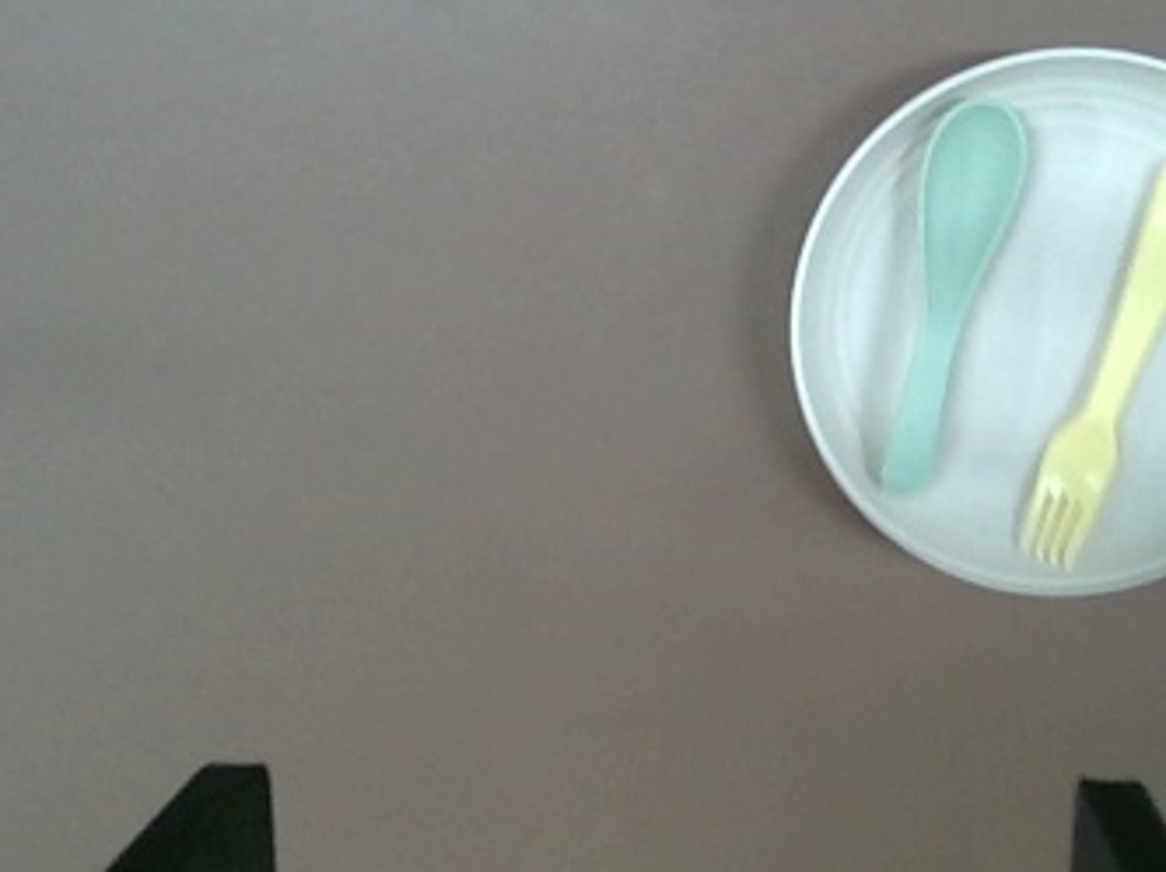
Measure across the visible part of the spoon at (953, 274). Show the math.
Actual size ≈ 14.7 cm
Edge pixels: (911, 491), (988, 103)
Size in pixels = √((988 - 911)² + (491 - 103)²) = 396 px
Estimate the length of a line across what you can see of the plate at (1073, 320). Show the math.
Actual size ≈ 20.4 cm
Edge pixels: (1071, 50), (1071, 593)
Size in pixels = 593 - 50 = 543 px
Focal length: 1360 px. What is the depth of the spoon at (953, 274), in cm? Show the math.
Depth = focal length × actual size / size in pixels = 1360 × 14.7 / 396 = 50.5 cm
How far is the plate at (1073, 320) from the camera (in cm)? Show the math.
Depth = focal length × actual size / size in pixels = 1360 × 20.4 / 543 = 51.1 cm
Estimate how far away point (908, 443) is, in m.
0.511
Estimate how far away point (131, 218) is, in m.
0.510
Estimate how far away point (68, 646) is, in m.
0.544
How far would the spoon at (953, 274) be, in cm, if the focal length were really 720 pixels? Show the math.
Depth = focal length × actual size / size in pixels = 720 × 14.7 / 396 = 26.7 cm
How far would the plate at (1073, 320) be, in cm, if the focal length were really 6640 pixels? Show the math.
Depth = focal length × actual size / size in pixels = 6640 × 20.4 / 543 = 249.5 cm
